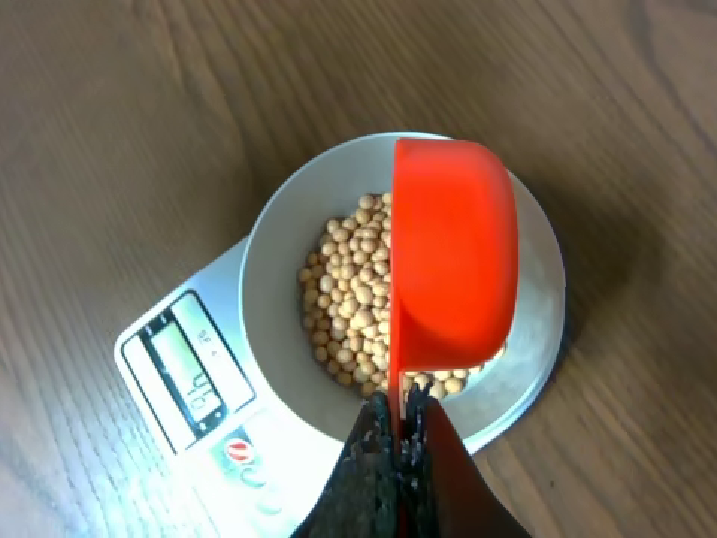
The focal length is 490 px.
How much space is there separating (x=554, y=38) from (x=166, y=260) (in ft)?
0.857

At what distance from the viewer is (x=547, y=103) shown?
266 mm

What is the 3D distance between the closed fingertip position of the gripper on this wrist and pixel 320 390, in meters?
0.106

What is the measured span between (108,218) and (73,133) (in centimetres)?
6.6

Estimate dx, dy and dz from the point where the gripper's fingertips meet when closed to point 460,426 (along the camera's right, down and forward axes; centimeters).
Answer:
(3.2, 2.2, 7.8)

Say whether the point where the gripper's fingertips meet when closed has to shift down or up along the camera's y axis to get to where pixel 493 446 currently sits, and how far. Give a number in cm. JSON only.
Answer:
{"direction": "down", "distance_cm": 5.4}

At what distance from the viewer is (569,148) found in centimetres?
25.9

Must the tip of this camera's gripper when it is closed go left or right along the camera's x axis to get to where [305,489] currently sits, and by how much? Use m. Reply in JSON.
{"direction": "left", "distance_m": 0.030}

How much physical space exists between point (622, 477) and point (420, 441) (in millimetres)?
204

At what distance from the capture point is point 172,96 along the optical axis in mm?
312

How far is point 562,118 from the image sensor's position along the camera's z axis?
263 mm

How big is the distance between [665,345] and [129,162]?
323 millimetres

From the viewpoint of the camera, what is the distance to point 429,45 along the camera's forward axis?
286 mm

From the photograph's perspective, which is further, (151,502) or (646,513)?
(151,502)

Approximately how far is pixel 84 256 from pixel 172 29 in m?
0.157

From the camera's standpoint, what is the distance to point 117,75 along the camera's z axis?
0.323m

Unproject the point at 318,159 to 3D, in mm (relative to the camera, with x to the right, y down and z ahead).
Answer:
(-15, -43, 191)

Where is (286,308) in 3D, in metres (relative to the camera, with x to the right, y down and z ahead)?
(-0.031, 0.017, 0.211)

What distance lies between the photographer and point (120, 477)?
0.892 ft

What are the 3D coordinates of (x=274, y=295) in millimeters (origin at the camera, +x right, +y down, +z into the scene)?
(-35, 11, 204)

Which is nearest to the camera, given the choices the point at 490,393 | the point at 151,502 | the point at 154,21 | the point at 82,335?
the point at 490,393

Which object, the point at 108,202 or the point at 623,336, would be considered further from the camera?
the point at 108,202

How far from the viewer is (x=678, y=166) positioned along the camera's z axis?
9.70 inches

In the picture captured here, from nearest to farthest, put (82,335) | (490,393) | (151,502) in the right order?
(490,393) < (151,502) < (82,335)

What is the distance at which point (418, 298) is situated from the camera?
91 mm

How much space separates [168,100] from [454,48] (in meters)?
0.181
